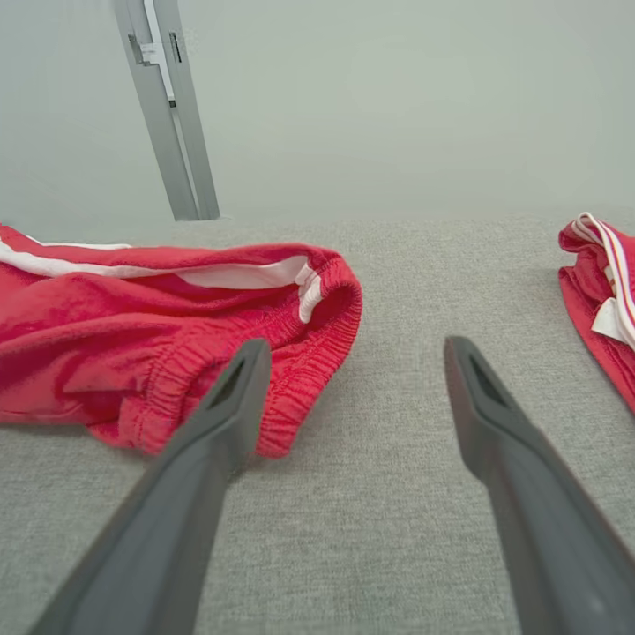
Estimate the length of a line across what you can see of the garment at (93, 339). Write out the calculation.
Actual size: about 9.6 cm
Endpoints: (87, 430), (100, 244)
Size in the image = sqrt((100 - 87)^2 + (430 - 244)^2) = 186 px
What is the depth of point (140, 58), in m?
0.58
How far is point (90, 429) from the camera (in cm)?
19.9
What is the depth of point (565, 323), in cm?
26.3
